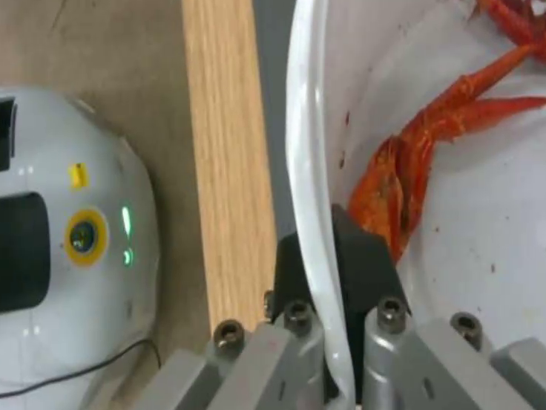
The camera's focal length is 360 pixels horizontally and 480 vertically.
I'd like to know the distance between the spot at pixel (527, 254) and the spot at pixel (494, 129). (in mm) -> around 47 mm
I'd like to know the distance between the spot at pixel (387, 81) and the spot at pixel (402, 241). (in mm) -> around 56 mm
I'd like to know the distance between the spot at pixel (112, 108) and the spot at pixel (248, 17). (in mm) -> around 954 mm
Check which of the spot at pixel (443, 204) and the spot at pixel (112, 108) is farther from the camera. -> the spot at pixel (112, 108)
How far away does the spot at pixel (387, 81) sit from the point where this was shot (mm)? -> around 163 mm
How much distance separates the camera from the spot at pixel (248, 17) (mm)? -> around 184 mm
Give the depth of the spot at pixel (494, 129) relative to the camera. (in mm) -> around 164 mm
